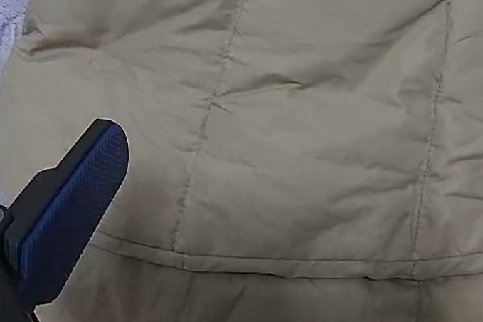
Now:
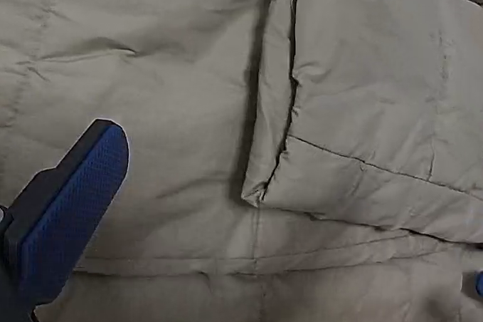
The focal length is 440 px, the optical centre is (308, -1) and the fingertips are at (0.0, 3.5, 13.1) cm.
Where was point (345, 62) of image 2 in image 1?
out of view
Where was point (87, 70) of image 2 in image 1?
[261, 101]
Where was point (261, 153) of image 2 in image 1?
[417, 162]
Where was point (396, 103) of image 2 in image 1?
out of view
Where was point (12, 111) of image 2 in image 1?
[199, 137]
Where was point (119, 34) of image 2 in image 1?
[286, 70]
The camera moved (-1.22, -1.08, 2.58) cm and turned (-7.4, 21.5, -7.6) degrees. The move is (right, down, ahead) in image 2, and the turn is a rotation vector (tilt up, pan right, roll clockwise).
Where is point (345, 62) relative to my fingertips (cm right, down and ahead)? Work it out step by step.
In image 1: out of view, so can't triangulate
Depth ≈ 18.7 cm
Right of the camera = (x - centre x) · depth / focal length = (345 - 308) · 18.7 / 440 = 1.6 cm
Down from the camera = (y - centre y) · depth / focal length = (62 - (-1)) · 18.7 / 440 = 2.7 cm
Offset = (right, down, depth) - fingertips = (1.6, 2.7, 18.7) - (0.0, 3.5, 13.1) = (1.6, -0.8, 5.6) cm
Between the fingers? no
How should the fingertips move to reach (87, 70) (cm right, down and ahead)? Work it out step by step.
In image 1: (261, 101)
Lens distortion: too large to triangulate
Depth ≈ 13.2 cm
Right of the camera ≈ -7.3 cm
Down from the camera ≈ 2.4 cm
Offset = (right, down, depth) - fingertips = (-7.3, 2.4, 13.2) - (0.0, 3.5, 13.1) = (-7.3, -1.1, 0.1) cm
Between the fingers? no
